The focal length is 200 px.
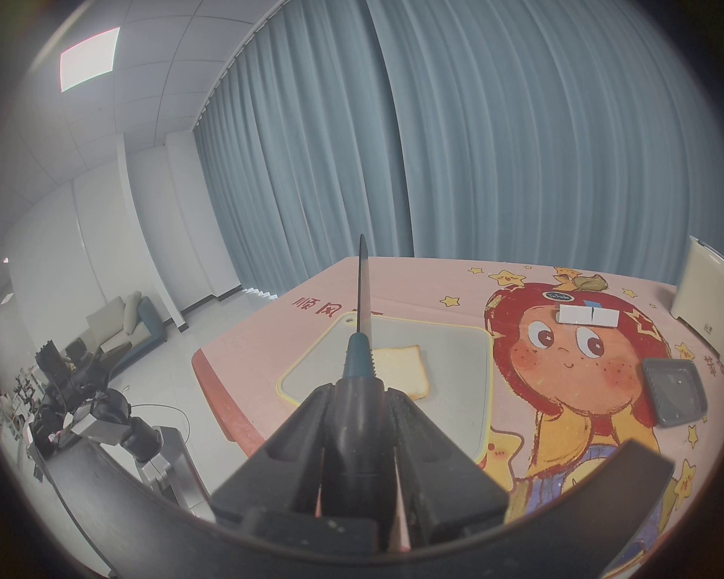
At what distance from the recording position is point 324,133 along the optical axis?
1005 mm

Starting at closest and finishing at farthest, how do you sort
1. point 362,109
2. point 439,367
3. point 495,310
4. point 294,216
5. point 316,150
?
point 439,367 < point 495,310 < point 362,109 < point 316,150 < point 294,216

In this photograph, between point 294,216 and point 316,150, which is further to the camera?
point 294,216

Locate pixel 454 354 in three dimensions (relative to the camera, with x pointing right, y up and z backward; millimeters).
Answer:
(118, -83, -229)

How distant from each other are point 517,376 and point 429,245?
924 mm

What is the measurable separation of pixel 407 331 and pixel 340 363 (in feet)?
0.361

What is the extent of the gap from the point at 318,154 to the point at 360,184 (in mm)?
413

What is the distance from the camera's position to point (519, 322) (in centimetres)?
24.9

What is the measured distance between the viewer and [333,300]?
432 mm

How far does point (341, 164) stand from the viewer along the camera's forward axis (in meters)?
1.075

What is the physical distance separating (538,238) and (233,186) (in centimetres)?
275.8

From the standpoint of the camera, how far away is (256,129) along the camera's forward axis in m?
1.269

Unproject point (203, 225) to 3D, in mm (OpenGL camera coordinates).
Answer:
(-2480, 1004, -2451)

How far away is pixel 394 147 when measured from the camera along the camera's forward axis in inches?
33.81

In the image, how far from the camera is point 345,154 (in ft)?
3.356

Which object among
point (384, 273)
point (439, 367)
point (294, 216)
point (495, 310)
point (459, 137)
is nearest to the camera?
point (439, 367)

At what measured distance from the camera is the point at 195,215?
91.96 inches

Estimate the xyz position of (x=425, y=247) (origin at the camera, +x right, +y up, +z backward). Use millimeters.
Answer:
(344, 228, -1021)

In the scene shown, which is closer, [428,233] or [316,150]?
[428,233]

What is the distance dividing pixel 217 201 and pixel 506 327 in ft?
10.903

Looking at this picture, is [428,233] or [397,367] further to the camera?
[428,233]

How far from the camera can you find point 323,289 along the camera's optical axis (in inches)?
19.52

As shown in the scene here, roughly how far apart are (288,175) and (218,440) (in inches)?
73.10
